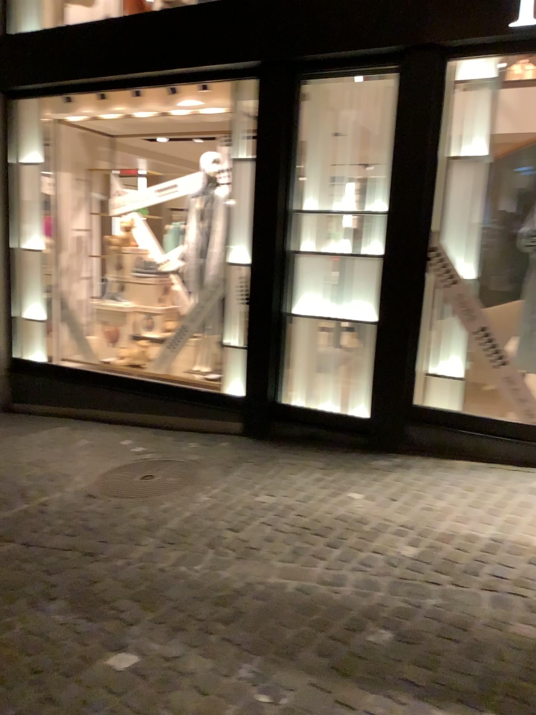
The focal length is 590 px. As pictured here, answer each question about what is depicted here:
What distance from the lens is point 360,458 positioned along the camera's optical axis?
4.05 m

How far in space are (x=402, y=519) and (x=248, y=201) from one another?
2.50 metres

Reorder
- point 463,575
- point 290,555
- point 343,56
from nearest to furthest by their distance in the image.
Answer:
point 463,575 → point 290,555 → point 343,56

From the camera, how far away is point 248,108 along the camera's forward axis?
429 cm

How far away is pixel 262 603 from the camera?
2.41 m

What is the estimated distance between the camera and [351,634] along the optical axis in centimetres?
219

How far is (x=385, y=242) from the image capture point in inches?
157

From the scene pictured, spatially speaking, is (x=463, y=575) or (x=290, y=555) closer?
(x=463, y=575)

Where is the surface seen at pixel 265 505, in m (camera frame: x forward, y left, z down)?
(3.39, 0.01, 0.89)

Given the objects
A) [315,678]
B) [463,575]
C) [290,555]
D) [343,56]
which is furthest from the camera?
[343,56]

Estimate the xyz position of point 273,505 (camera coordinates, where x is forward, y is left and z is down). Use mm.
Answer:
(3381, -38, 886)

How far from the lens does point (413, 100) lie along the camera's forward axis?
382cm

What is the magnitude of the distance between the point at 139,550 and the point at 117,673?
94cm

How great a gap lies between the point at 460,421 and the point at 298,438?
3.81ft

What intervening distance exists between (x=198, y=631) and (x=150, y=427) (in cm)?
284

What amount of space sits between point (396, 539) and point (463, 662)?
3.04ft

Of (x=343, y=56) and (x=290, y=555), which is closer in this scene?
(x=290, y=555)

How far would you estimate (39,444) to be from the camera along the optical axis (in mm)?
4652

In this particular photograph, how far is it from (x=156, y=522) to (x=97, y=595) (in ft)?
2.48

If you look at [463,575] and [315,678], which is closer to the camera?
[315,678]

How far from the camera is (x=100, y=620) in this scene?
229 centimetres

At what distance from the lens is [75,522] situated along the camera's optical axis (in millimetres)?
3258

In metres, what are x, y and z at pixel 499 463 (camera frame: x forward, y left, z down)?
(3.84, -1.50, 0.74)
